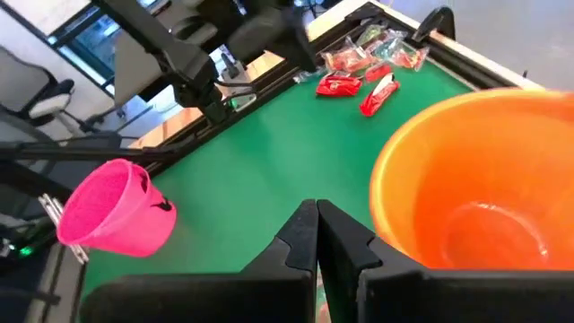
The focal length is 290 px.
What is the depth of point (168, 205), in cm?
51.1
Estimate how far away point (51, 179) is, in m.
0.567
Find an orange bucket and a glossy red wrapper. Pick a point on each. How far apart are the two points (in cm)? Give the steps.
Orange bucket: at (473, 178), depth: about 27.7 cm
Glossy red wrapper: at (335, 85), depth: about 50.0 cm
Offset across the image: about 17.7 cm
Depth offset = 50.0 - 27.7 = 22.3 cm
Total distance = sqrt(offset across the image^2 + depth offset^2) = sqrt(17.7^2 + 22.3^2) = 28.5 cm
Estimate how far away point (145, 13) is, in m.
0.450
